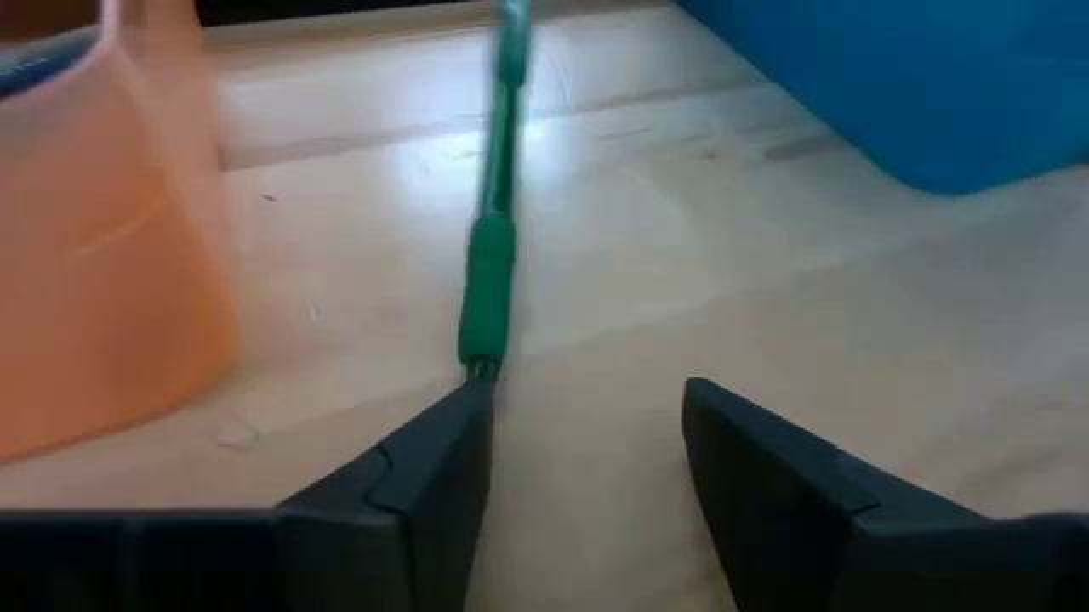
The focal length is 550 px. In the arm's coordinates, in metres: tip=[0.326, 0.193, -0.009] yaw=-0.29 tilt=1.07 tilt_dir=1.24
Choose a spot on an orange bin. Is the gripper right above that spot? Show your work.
Orange bin: pixel (92, 381)
Spot straight below the gripper: (594, 425)
Offset right in the image ≈ -0.092 m
Offset up in the image ≈ -0.004 m
Image right, in the arm's axes = (cos(yaw), sin(yaw)) = (cos(-0.29), sin(-0.29)) = (0.958, -0.286)
Image up, in the arm's axes = (-sin(yaw), cos(yaw)) = (0.286, 0.958)
Move = offset right × image right + offset up × image up = -0.092 × (0.958, -0.286) + (-0.004) × (0.286, 0.958) = (-0.089, 0.022) m
Target = tip + move = (0.326, 0.193) + (-0.089, 0.022) = (0.237, 0.215) m
Distance to move = √((-0.089)² + 0.022²) = 0.092 m
Lined up (within 0.02 m)? 0.092 ≥ 0.02, so no
